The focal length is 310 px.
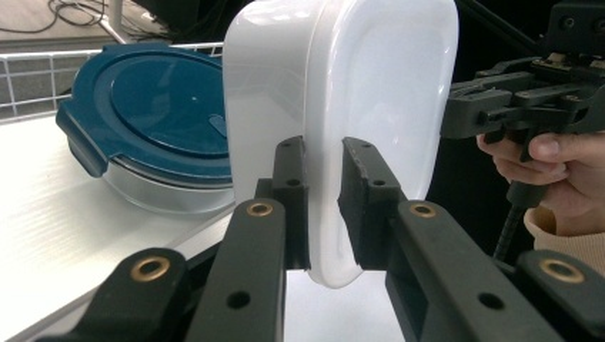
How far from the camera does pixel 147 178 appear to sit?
0.181 m

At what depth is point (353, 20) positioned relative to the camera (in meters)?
0.105

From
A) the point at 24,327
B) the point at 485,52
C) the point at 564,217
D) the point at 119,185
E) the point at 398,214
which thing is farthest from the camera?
the point at 485,52

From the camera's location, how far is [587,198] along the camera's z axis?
0.742 feet

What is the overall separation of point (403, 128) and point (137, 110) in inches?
6.57

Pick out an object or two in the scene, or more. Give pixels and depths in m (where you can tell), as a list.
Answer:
- dark blue lid [156, 107]: 0.210 m
- tub [378, 86]

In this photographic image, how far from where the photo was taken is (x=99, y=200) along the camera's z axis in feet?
0.720

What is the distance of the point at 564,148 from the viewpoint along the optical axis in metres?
0.182

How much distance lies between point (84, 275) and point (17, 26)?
1900 mm

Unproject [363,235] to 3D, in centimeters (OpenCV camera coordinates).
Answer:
(1.7, 1.8, 8.6)

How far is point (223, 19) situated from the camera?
5.325 ft

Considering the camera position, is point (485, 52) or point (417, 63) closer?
point (417, 63)

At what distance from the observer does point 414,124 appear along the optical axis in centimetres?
17.5

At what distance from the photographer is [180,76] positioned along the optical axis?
246 mm

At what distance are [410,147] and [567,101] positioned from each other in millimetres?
84

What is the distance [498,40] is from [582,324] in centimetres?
121.1

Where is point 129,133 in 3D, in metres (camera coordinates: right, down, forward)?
(-0.106, -0.023, 0.187)

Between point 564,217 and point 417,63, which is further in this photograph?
point 564,217
